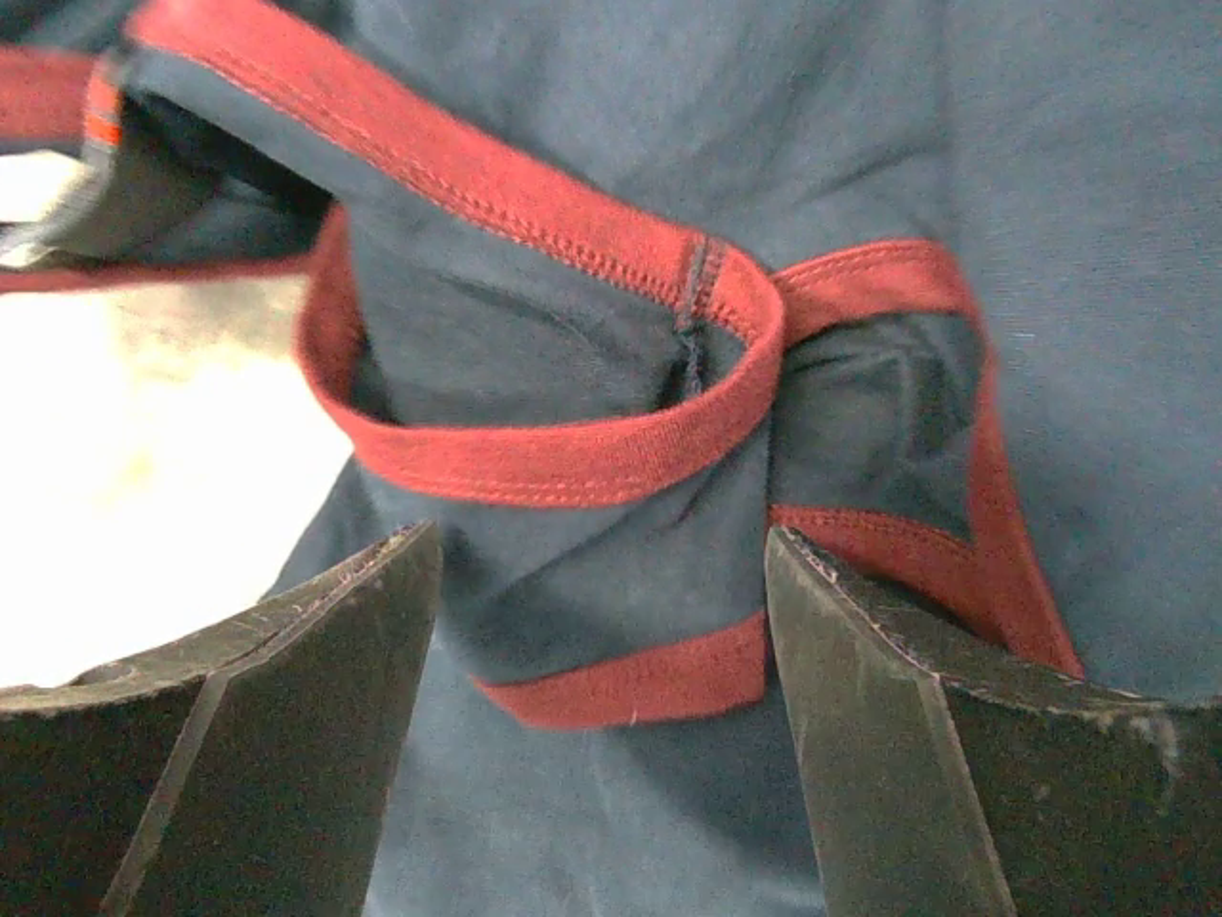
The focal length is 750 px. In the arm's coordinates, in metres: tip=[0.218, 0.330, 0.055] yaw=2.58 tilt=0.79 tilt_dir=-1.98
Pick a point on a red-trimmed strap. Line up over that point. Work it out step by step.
Red-trimmed strap: at (600, 463)
Spot straight below the gripper: (599, 547)
Offset right in the image ≈ 0.003 m
Offset up in the image ≈ 0.018 m
Image right, in the arm's axes = (cos(yaw), sin(yaw)) = (cos(2.58), sin(2.58)) = (-0.846, 0.533)
Image up, in the arm's axes = (-sin(yaw), cos(yaw)) = (-0.533, -0.846)
Move = offset right * image right + offset up * image up = 0.003 * (-0.846, 0.533) + 0.018 * (-0.533, -0.846) = (-0.012, -0.014) m
Target = tip + move = (0.218, 0.330) + (-0.012, -0.014) = (0.206, 0.316) m
Length of the move = sqrt((-0.012)^2 + (-0.014)^2) = 0.018 m
Lined up already (within 0.02 m)? 0.018 < 0.02, so yes
